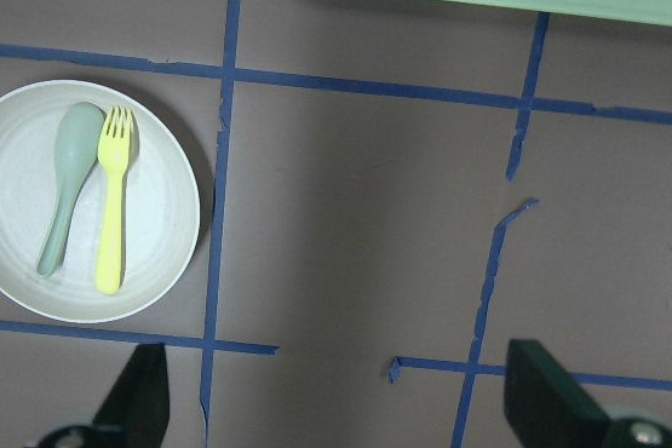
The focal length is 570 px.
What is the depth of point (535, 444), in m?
0.126
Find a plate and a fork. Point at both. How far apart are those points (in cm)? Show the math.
Plate: pixel (7, 208), depth ~ 47.5 cm
Fork: pixel (113, 214), depth ~ 46.1 cm
Difference in the image plane ~ 9.3 cm
Depth difference = 47.5 - 46.1 = 1.4 cm
Total distance = sqrt(difference in the image plane**2 + depth difference**2) = sqrt(9.3**2 + 1.4**2) = 9.4 cm
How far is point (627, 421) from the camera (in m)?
0.104
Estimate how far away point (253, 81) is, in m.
0.448
